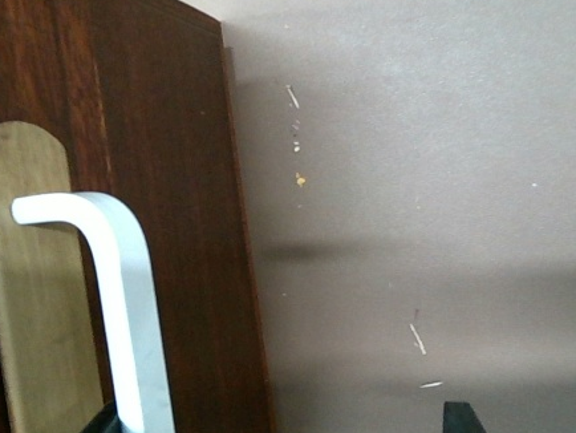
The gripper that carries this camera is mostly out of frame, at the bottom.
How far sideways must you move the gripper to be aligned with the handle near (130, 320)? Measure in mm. Something like 41 mm to the left.
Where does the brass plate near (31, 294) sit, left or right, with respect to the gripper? Going by the photo, left.
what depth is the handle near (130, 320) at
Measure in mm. Roughly 134 mm from the viewpoint.
